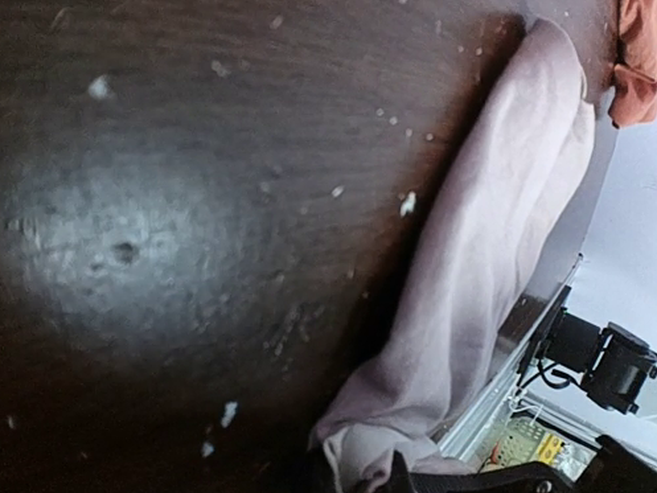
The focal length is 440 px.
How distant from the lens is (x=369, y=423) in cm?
9.1

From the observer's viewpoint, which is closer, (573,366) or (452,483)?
(452,483)

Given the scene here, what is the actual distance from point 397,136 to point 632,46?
29.5cm

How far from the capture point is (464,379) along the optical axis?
116 mm

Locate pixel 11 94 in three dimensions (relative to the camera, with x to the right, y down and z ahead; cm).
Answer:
(-2.5, -1.2, 2.7)

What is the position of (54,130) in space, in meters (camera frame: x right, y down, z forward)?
(-0.023, -0.010, 0.031)

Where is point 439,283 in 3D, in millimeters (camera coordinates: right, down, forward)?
(23, 8, 89)

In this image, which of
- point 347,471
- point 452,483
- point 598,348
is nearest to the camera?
point 347,471

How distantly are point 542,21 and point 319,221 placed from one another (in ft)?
0.273

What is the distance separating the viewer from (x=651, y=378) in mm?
375

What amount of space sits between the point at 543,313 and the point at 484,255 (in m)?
0.370

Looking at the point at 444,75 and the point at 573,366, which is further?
the point at 573,366

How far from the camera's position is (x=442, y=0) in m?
0.067

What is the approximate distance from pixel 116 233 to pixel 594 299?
0.796m

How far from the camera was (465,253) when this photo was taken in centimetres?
9.6

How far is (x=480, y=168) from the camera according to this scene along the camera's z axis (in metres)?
0.090

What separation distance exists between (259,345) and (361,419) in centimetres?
3.8

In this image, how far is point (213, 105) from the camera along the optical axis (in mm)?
43

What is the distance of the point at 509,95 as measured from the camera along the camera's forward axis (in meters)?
0.091

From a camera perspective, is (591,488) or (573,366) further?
(573,366)

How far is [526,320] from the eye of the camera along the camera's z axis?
0.309m

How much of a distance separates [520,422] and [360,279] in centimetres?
84.1

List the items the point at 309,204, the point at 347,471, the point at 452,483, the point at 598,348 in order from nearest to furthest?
the point at 309,204 < the point at 347,471 < the point at 452,483 < the point at 598,348
